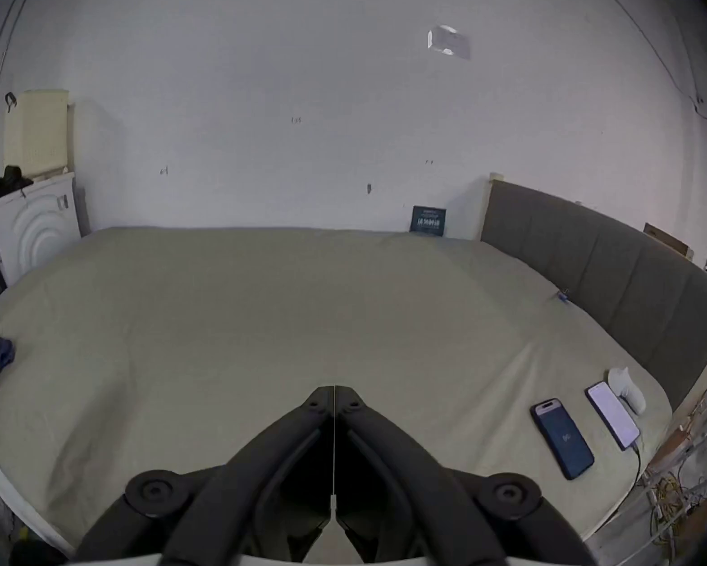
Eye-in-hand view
Please report the distance between the lens and point (x=532, y=376). I need it in millimetres. Just the number.
385
What is the distance between the camera and point (x=390, y=260) in millimetres? Just the number.
809
What's the distance to point (x=262, y=87) from the camera position in millimetres? Just the number.
812
Need the farther of point (x=224, y=437) and point (x=287, y=68) from the camera.
point (x=287, y=68)
